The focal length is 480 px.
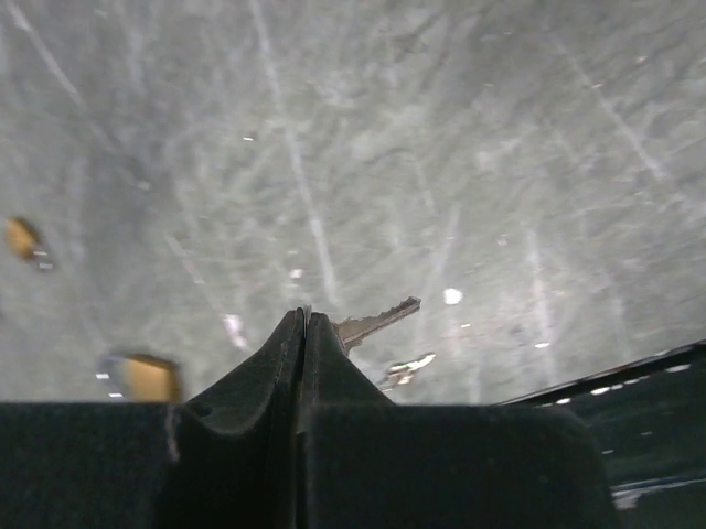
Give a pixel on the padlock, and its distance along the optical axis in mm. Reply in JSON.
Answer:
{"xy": [141, 377], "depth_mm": 424}

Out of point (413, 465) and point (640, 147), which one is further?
point (640, 147)

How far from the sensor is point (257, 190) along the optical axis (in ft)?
1.04

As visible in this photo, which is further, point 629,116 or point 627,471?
point 627,471

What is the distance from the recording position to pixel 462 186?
25.9 cm

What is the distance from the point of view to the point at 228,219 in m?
0.34

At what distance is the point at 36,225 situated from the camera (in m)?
0.44

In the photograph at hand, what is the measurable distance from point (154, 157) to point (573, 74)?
0.28 meters

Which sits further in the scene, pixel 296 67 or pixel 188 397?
pixel 188 397

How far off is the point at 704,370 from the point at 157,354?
0.40 meters

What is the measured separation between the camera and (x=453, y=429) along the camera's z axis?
33 millimetres

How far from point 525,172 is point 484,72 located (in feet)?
0.17

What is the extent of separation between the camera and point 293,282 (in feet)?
1.08

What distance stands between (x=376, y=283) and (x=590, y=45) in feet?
0.55

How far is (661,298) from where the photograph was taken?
23.9cm

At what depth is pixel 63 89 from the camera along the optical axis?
361 mm

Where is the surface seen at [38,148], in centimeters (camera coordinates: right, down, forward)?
(-27.5, -10.2, 39.8)

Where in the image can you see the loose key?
(383,321)

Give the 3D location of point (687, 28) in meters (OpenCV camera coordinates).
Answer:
(0.136, -0.096, 0.200)
